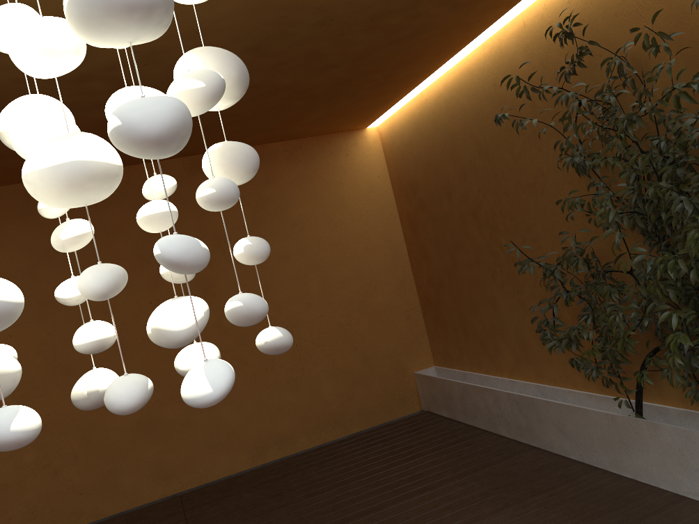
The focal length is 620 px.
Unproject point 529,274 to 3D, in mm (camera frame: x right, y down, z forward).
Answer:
(1344, 94, 4608)

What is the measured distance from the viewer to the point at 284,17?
3271 millimetres

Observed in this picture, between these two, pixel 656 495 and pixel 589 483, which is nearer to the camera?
pixel 656 495

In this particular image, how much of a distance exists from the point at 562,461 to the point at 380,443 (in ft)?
6.01

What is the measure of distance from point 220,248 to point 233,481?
2.13 metres

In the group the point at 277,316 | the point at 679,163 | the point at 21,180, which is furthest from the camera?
the point at 277,316

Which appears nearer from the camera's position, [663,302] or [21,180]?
[663,302]

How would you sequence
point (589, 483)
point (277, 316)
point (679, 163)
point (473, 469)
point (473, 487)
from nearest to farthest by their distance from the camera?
1. point (679, 163)
2. point (589, 483)
3. point (473, 487)
4. point (473, 469)
5. point (277, 316)

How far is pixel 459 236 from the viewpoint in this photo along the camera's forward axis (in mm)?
5429

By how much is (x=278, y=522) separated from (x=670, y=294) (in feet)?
9.78

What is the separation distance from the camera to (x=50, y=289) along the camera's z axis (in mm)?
5387

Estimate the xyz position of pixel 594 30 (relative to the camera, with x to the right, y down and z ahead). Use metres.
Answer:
(1.40, -1.32, 3.52)

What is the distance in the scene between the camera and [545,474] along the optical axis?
4.04 m

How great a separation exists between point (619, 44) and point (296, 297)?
12.2 ft

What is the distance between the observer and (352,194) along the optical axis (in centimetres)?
636

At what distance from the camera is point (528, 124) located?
4.24 meters

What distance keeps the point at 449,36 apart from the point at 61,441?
14.9ft

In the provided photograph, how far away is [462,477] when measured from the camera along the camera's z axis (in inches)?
171

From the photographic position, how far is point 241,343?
588 centimetres

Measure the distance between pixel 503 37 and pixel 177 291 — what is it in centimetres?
354

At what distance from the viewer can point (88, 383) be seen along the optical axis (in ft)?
4.18

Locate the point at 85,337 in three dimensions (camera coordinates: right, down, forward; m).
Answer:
(-0.48, 0.14, 1.12)

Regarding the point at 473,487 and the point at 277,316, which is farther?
the point at 277,316
